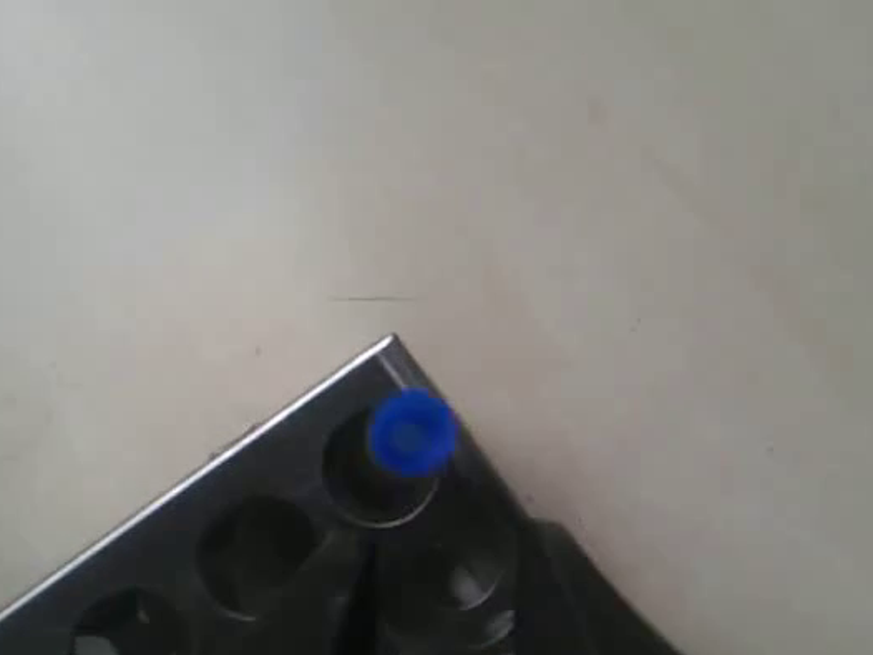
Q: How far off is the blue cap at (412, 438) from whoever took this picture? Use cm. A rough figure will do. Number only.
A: 13
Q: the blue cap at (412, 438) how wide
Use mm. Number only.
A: 15
